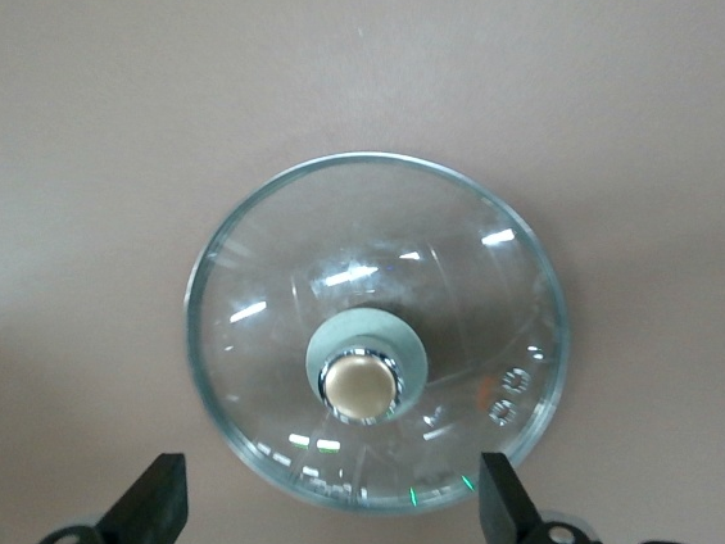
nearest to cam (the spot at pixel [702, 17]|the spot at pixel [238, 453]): The spot at pixel [702, 17].
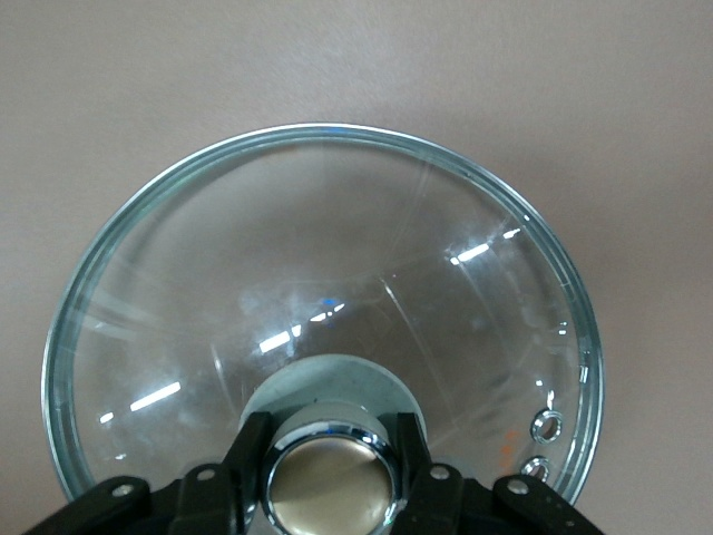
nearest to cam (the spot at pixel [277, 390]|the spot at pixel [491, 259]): The spot at pixel [277, 390].
